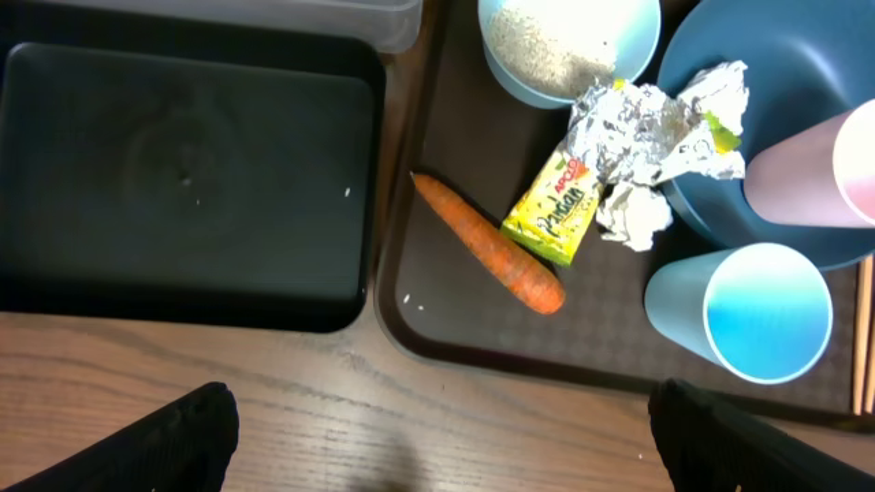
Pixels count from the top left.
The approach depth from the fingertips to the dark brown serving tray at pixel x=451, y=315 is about 19.0 cm.
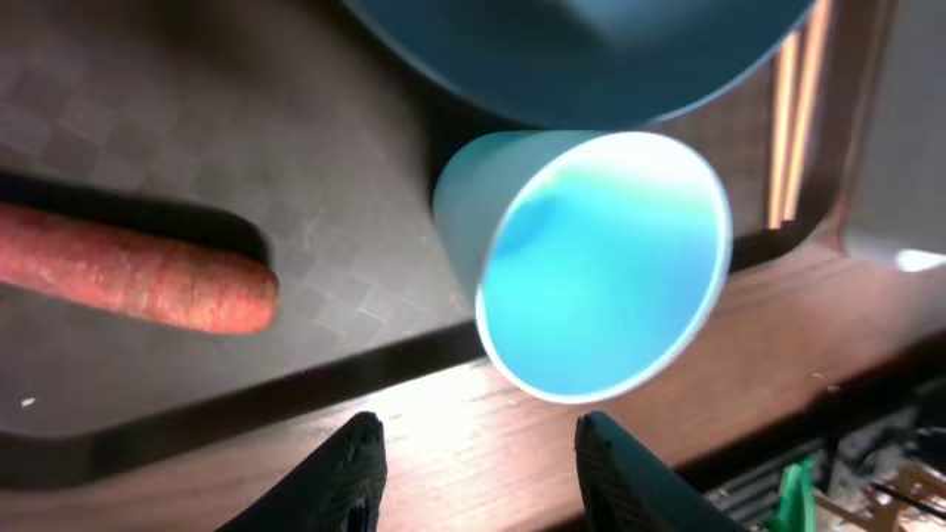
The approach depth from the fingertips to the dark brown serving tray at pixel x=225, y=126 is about 9.1 cm.
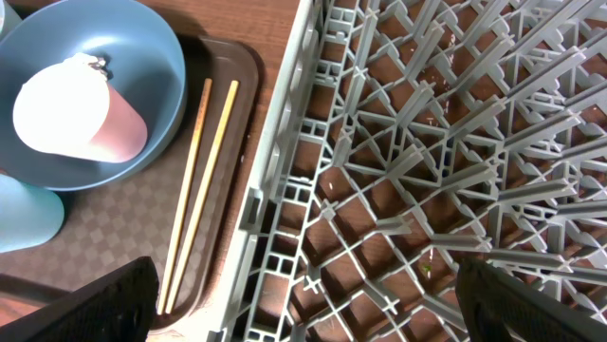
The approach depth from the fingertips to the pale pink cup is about 15.8 cm.
